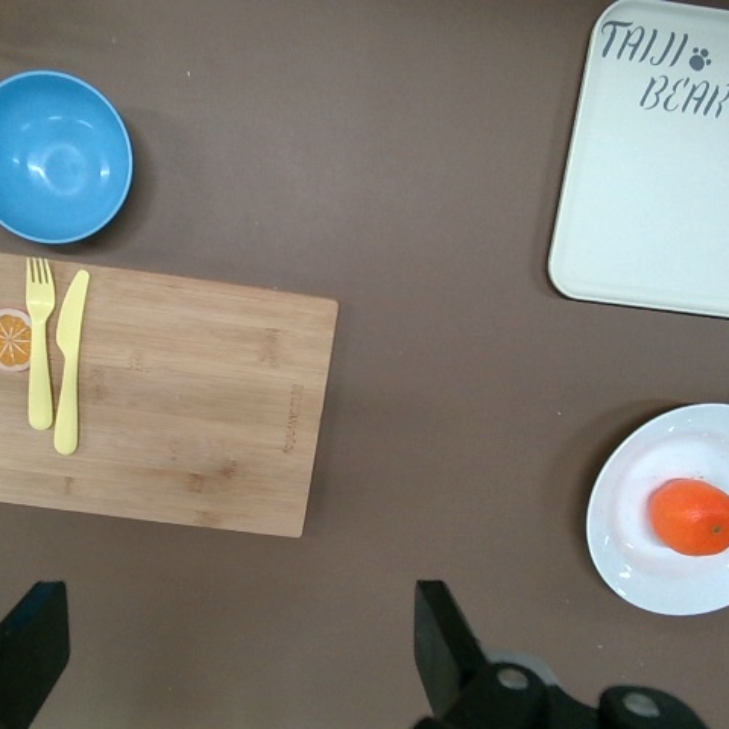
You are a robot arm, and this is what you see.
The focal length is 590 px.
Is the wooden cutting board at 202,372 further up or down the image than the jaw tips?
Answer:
In the image, the wooden cutting board at 202,372 appears further up.
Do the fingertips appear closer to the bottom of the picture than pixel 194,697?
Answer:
No.
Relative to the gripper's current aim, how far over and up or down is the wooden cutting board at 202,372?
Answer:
Go 0.062 m left and 0.026 m up.
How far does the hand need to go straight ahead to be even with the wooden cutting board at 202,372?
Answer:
0.390 m or so.
